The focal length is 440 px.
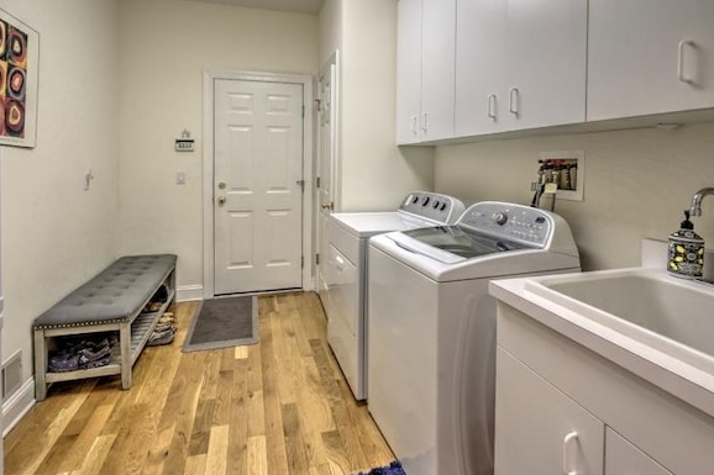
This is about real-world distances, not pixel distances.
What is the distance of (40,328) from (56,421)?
0.48 meters

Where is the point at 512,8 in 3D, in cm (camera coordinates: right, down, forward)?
(56, -83, 160)

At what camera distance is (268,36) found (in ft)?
13.2

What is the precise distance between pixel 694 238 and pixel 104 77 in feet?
12.3

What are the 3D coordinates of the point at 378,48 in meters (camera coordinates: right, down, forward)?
(0.14, -1.26, 2.96)

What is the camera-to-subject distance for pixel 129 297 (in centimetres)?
260

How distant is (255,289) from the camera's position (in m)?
4.20

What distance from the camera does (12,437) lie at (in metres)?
1.93

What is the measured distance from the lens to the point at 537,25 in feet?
4.79

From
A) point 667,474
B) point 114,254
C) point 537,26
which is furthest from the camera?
point 114,254

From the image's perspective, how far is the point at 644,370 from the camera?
76 centimetres

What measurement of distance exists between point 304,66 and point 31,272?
2.82 meters

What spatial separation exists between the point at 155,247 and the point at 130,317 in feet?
5.45

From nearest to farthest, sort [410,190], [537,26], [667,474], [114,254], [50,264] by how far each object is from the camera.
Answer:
[667,474], [537,26], [50,264], [410,190], [114,254]

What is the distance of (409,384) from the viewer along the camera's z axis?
160 cm

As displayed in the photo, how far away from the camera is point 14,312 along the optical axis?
2084mm

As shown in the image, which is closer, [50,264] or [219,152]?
[50,264]

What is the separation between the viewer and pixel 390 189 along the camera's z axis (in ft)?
10.0

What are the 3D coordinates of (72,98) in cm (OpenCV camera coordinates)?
(-178, -87, 279)

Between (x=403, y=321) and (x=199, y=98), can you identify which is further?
(x=199, y=98)

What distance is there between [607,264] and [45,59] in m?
2.92

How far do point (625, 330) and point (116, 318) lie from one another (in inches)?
93.0

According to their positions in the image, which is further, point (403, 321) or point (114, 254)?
point (114, 254)
